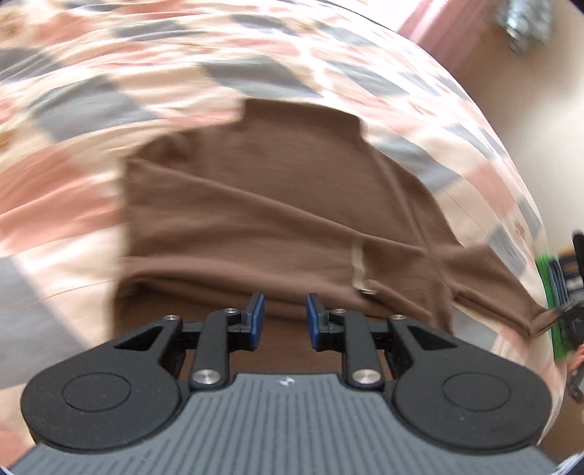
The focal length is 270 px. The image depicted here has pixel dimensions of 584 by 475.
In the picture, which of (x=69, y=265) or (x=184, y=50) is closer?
(x=69, y=265)

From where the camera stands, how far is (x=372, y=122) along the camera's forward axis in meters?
0.420

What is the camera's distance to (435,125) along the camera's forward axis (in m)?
0.487

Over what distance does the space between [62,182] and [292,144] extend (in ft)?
0.893

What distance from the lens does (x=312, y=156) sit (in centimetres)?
32.1

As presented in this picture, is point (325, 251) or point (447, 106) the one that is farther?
point (447, 106)

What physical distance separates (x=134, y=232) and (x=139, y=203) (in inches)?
1.25

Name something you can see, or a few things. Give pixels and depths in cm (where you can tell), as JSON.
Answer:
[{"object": "checked bedspread", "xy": [110, 95], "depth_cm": 26.8}, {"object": "pale wall", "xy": [540, 110]}, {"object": "pale label", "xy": [360, 269], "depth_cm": 26.5}, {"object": "brown high-neck sweater", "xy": [277, 205], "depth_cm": 27.1}]

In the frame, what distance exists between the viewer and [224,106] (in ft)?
1.116

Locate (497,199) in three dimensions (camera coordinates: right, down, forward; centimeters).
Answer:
(43.2, -7.3, 43.9)

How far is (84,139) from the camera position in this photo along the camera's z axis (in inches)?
9.09

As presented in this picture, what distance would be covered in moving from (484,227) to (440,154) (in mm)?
157

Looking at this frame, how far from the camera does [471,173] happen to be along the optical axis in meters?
0.428

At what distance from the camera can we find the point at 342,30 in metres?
0.670

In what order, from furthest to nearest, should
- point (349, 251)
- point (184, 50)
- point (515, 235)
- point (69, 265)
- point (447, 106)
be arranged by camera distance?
point (447, 106) → point (515, 235) → point (184, 50) → point (349, 251) → point (69, 265)

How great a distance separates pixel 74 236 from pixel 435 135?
0.588 metres

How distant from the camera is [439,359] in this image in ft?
0.205

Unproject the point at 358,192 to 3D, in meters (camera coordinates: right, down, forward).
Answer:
(0.086, -0.051, 0.319)
